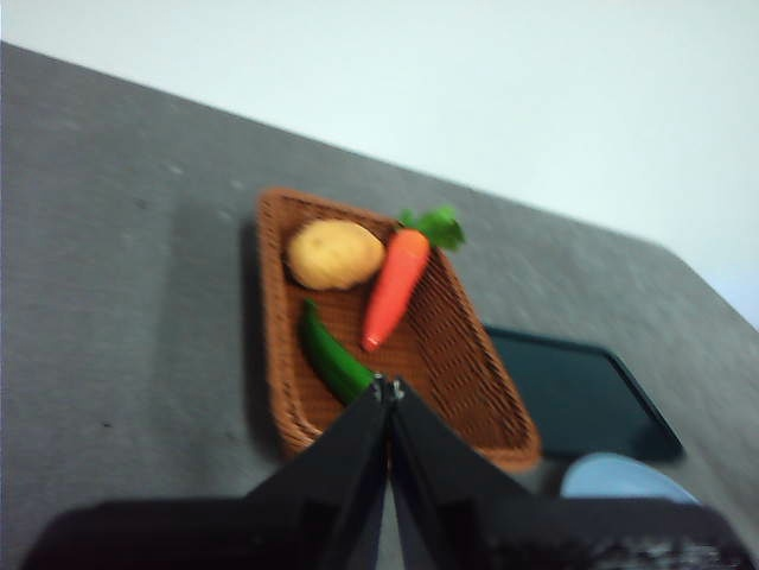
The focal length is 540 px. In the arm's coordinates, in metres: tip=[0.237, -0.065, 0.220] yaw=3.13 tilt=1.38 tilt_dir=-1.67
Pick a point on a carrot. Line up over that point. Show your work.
Carrot: at (394, 286)
Where the gripper would land: below the picture
Error right in the picture ≈ 0.072 m
Error up in the picture ≈ 0.307 m
Picture right, in the arm's axes = (cos(yaw), sin(yaw)) = (cos(3.13), sin(3.13)) = (-1.000, 0.012)
Picture up, in the arm's axes = (-sin(yaw), cos(yaw)) = (-0.012, -1.000)
Move = error right × picture right + error up × picture up = 0.072 × (-1.000, 0.012) + 0.307 × (-0.012, -1.000) = (-0.076, -0.306) m
New position = tip + move = (0.237, -0.065) + (-0.076, -0.306) = (0.161, -0.371) m
Length of the move = √((-0.076)² + (-0.306)²) = 0.315 m
Lined up to begin with (within 0.02 m)? 0.315 ≥ 0.02, so no
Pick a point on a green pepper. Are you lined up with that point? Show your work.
Green pepper: at (333, 354)
Where the gripper would land: below the picture
Error right in the picture ≈ 0.031 m
Error up in the picture ≈ 0.214 m
Picture right, in the arm's axes = (cos(yaw), sin(yaw)) = (cos(3.13), sin(3.13)) = (-1.000, 0.012)
Picture up, in the arm's axes = (-sin(yaw), cos(yaw)) = (-0.012, -1.000)
Move = error right × picture right + error up × picture up = 0.031 × (-1.000, 0.012) + 0.214 × (-0.012, -1.000) = (-0.034, -0.214) m
New position = tip + move = (0.237, -0.065) + (-0.034, -0.214) = (0.203, -0.279) m
Length of the move = √((-0.034)² + (-0.214)²) = 0.217 m
Lined up (within 0.02 m)? 0.217 ≥ 0.02, so no
